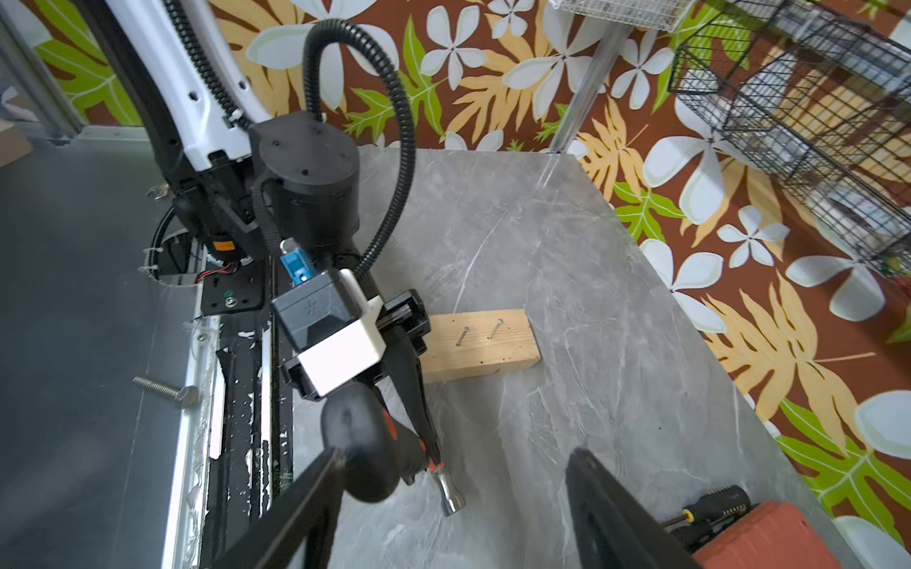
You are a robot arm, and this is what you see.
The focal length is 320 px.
**Question:** The wooden block at (507, 352) left of the gripper? Return a boolean.
**Answer:** False

**Question:** How deep is the wooden block at (507, 352) relative to the fingertips, in the gripper's pointing direction?
**Answer:** About 299 mm.

